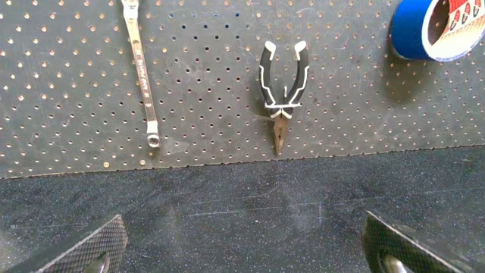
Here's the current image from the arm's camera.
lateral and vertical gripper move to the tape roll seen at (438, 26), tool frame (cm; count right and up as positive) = 24.1, 6.2
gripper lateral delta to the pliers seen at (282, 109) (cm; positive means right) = 4.3
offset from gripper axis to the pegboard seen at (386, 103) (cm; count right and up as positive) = 20.8, -4.6
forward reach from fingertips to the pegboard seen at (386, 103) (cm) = 29.7
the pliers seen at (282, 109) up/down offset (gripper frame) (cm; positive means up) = -3.7
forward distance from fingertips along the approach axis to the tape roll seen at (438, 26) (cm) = 29.2
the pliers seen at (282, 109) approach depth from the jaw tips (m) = 0.236
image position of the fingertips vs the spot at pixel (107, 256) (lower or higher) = higher
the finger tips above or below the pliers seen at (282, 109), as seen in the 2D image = below
